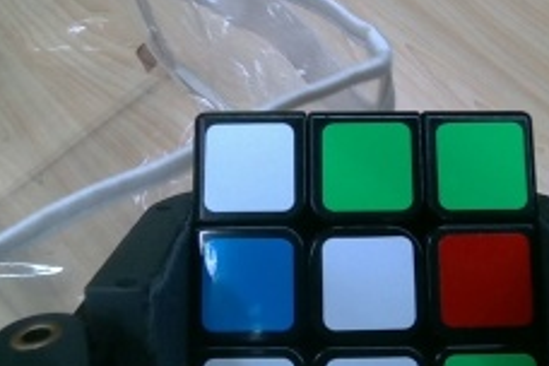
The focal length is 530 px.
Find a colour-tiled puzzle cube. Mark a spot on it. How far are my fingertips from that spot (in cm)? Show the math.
Where the fingertips would meet: at (351, 218), depth ≈ 11.2 cm
Colour-tiled puzzle cube: at (369, 321), depth ≈ 8.5 cm
Ahead = object depth − fingertip depth = 8.5 − 11.2 = -2.7 cm
Right of the fingertips ≈ 0.1 cm
Down from the fingertips ≈ 1.5 cm
Total distance = √(ahead² + right² + down²) = √((-2.7)² + 0.1² + 1.5²) = 3.1 cm
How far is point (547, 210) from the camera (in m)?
0.090
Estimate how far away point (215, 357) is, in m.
0.084
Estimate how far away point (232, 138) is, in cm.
9.0
